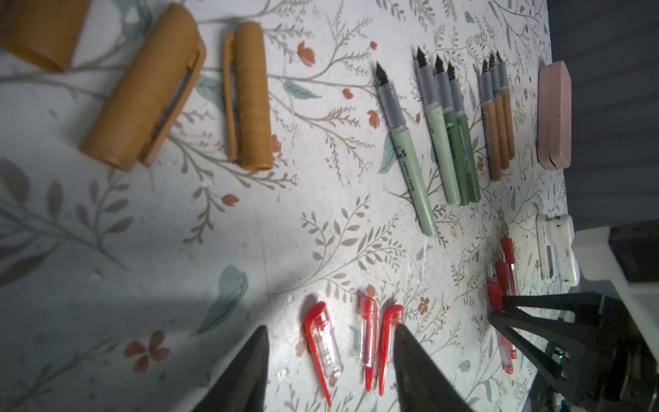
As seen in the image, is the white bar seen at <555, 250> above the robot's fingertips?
yes
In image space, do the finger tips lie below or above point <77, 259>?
below
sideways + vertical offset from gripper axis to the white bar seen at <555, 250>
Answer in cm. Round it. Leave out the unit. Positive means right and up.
+35, -13
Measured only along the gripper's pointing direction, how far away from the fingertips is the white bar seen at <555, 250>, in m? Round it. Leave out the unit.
0.22
